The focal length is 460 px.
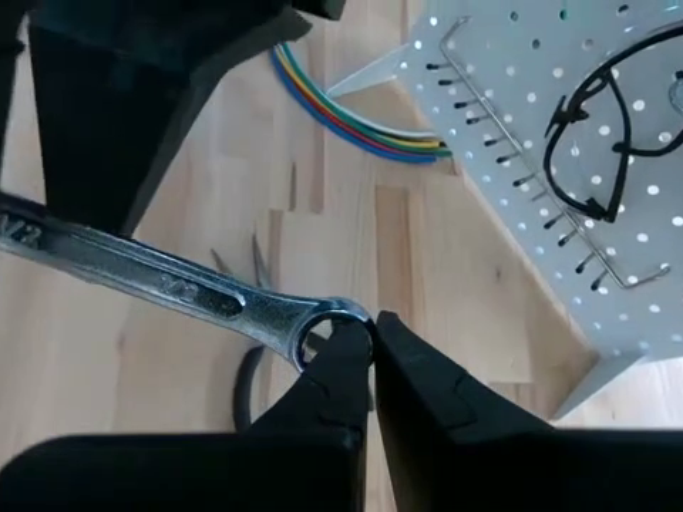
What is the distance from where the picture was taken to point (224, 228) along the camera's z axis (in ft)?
1.101

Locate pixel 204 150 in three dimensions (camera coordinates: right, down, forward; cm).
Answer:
(-10.7, -8.2, 35.2)

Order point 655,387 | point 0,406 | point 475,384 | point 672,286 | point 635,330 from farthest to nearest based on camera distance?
point 655,387
point 635,330
point 672,286
point 0,406
point 475,384

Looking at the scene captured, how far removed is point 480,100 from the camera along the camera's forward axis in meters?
0.364

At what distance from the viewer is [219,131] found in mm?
362

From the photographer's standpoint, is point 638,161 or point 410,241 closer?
point 638,161

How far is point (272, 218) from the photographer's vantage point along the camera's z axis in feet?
1.146

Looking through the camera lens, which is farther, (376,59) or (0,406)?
(376,59)

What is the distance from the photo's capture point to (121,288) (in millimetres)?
104

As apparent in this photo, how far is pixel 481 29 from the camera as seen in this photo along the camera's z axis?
34.4 cm

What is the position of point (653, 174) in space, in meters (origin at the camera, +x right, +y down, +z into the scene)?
(0.185, -0.049, 0.277)

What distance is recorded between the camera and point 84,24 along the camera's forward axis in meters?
0.091

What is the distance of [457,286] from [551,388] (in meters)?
0.109

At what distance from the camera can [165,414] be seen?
283 millimetres

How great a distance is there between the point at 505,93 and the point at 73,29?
0.317 metres

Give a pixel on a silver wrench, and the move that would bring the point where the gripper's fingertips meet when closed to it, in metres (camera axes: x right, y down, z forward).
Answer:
(150, 278), offset (-0.051, -0.014, -0.006)

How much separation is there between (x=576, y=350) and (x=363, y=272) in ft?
0.641

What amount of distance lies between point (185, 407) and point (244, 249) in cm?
11.5
